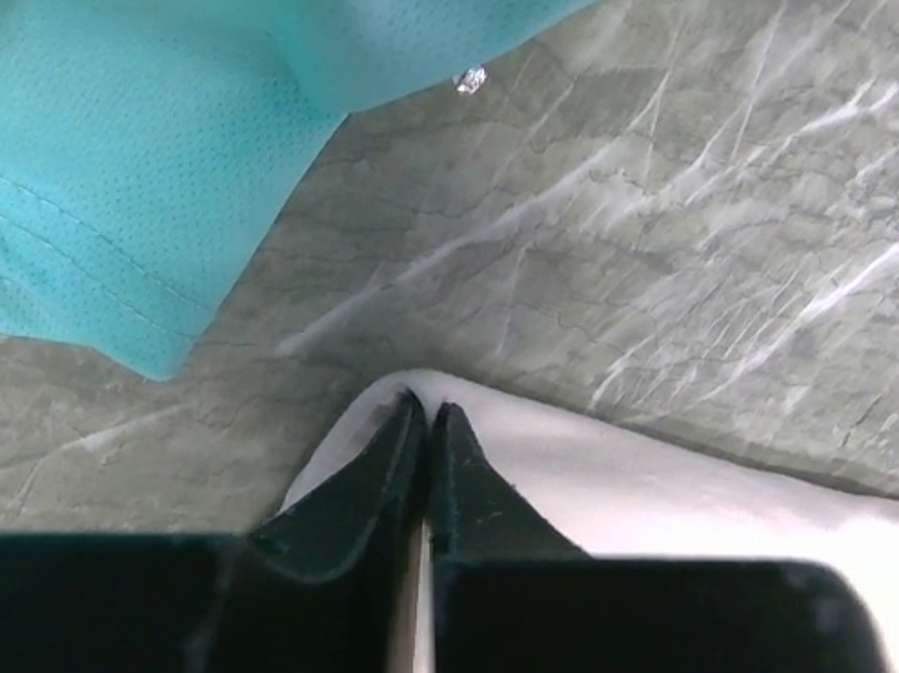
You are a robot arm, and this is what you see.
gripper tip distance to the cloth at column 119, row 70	9 cm
